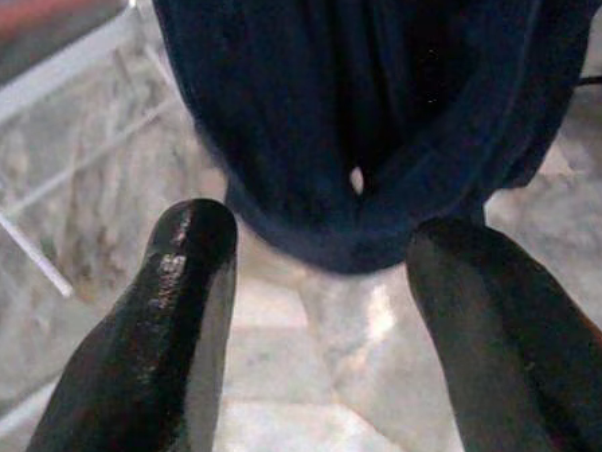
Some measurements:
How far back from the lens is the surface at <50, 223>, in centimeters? 113.1 cm
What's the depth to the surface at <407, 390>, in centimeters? 80.0 cm
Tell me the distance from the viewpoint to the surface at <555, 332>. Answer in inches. 2.5 in
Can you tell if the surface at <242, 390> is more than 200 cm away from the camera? no
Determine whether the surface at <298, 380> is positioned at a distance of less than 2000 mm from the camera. yes
